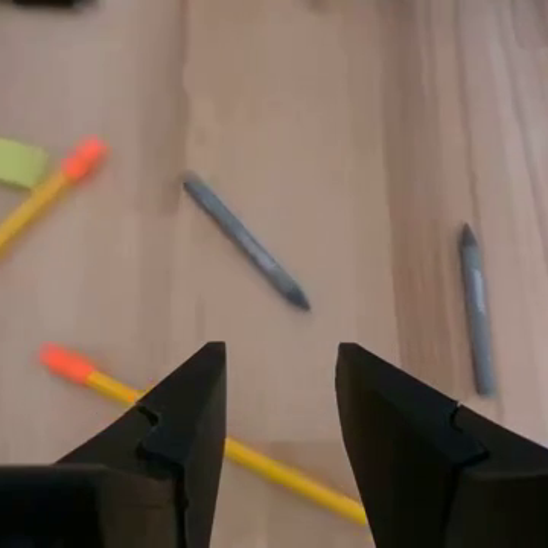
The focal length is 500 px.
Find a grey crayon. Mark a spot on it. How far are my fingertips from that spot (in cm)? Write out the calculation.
Where the fingertips would meet: pixel (287, 362), depth ≈ 10.9 cm
Grey crayon: pixel (204, 198), depth ≈ 24.2 cm
Ahead = object depth - fingertip depth = 24.2 - 10.9 = 13.3 cm
Right of the fingertips ≈ -2.8 cm
Down from the fingertips ≈ -5.8 cm
Straight-line distance = √(ahead² + right² + down²) = √(13.3² + (-2.8)² + (-5.8)²) = 14.8 cm
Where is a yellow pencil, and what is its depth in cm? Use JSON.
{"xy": [82, 160], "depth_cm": 23.4}
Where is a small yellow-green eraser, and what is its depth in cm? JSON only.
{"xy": [5, 160], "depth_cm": 23.1}
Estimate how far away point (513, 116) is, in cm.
28.9
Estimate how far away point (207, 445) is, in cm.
7.8
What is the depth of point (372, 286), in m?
0.246
